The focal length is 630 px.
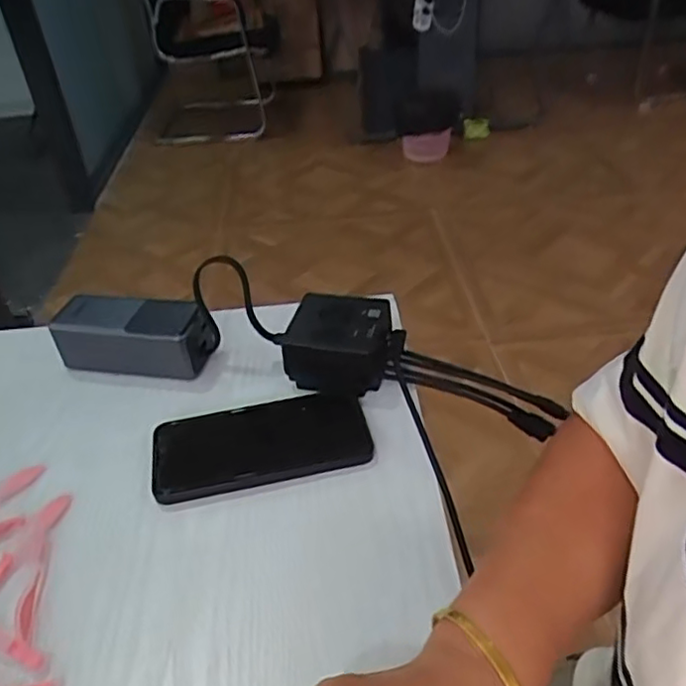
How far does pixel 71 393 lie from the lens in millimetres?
555

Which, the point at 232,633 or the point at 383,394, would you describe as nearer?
the point at 232,633

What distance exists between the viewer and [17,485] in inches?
18.17

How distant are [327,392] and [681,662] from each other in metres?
0.320

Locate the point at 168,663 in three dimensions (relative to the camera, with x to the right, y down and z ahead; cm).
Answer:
(-9.7, 17.8, 35.3)

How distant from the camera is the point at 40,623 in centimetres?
37.4

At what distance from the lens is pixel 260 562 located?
1.317 feet

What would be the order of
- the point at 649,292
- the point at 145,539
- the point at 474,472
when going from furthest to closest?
the point at 649,292 > the point at 474,472 > the point at 145,539

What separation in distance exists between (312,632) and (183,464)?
15.6cm

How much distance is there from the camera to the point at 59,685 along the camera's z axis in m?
0.348

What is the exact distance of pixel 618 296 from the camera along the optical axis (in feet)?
6.317

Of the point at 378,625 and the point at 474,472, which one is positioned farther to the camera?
the point at 474,472

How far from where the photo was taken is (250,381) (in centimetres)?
54.6

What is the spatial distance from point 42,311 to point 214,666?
1.859 m

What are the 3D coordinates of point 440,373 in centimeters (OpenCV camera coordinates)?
(8.2, 2.5, 53.4)

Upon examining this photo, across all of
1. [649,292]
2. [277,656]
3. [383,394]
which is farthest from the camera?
[649,292]

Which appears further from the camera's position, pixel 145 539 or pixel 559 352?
pixel 559 352

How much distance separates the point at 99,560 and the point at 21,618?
0.175ft

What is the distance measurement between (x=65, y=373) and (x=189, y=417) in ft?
0.482

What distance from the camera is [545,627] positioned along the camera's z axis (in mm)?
312

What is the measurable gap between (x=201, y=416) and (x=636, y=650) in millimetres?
336

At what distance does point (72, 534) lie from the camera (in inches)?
16.92

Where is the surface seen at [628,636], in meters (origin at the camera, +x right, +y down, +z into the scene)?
(0.132, 0.135, 0.292)
